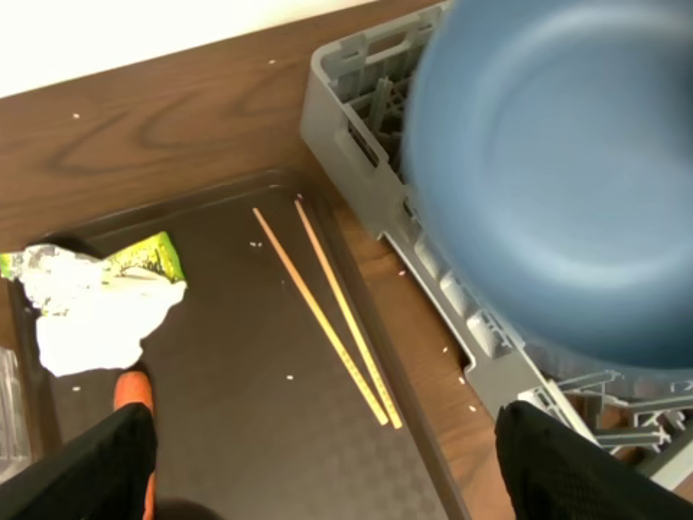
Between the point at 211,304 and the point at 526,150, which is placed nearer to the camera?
the point at 526,150

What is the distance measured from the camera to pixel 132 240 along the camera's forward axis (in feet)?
1.45

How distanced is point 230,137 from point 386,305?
0.25 meters

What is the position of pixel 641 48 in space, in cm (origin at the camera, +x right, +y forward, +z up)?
(14.9, 24.0, 10.7)

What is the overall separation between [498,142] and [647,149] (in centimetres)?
7.5

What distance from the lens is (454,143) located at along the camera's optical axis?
0.23m

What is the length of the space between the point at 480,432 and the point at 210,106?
1.427ft

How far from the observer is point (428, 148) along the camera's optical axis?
0.22 m

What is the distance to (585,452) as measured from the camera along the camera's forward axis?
0.235 feet

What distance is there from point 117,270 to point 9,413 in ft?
0.45

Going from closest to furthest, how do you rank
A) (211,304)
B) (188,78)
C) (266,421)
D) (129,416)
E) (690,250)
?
1. (129,416)
2. (690,250)
3. (266,421)
4. (211,304)
5. (188,78)

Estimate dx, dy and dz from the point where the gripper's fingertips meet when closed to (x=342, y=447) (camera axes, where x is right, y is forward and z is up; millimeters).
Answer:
(1, 304, -125)

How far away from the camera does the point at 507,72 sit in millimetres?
237

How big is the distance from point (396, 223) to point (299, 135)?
0.17 m

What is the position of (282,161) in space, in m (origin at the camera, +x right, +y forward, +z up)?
(-0.070, 0.503, 0.106)

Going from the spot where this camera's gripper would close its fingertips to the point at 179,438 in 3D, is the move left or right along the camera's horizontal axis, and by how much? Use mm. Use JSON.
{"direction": "left", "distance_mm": 134}

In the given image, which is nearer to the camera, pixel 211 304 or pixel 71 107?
pixel 211 304

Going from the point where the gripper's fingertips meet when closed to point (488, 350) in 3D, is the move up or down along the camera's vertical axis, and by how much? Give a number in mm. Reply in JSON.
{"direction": "down", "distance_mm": 41}

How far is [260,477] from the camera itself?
38.1cm

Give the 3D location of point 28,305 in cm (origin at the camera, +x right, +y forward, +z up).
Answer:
(-28.0, 39.8, -4.0)

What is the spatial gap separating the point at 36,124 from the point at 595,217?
52.3cm

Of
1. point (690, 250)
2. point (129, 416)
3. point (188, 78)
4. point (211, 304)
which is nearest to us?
point (129, 416)

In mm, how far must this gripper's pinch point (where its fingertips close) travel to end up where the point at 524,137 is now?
200

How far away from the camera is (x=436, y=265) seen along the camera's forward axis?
41.1cm

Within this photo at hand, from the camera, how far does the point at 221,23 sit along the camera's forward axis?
0.53m

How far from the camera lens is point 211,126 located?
0.51 meters

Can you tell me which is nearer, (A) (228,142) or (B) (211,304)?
(B) (211,304)
